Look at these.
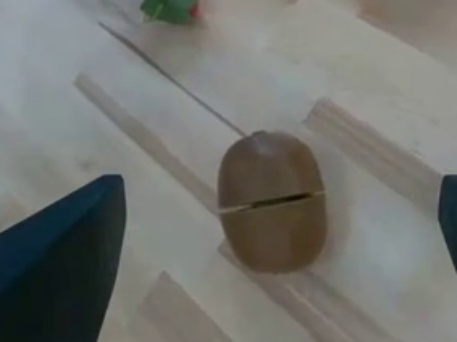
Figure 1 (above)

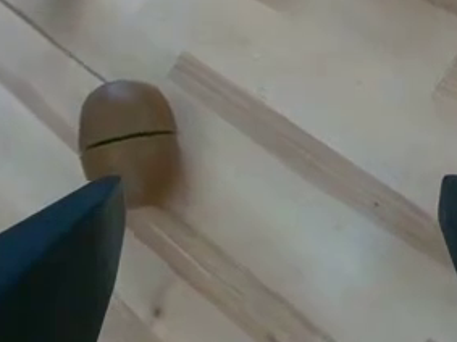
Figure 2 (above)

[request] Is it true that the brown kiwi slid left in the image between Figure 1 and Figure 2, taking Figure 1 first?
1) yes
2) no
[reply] 1)
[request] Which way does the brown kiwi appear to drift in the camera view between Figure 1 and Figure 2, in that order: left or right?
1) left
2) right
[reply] 1)
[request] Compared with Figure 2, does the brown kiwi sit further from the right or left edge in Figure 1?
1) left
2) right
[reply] 1)
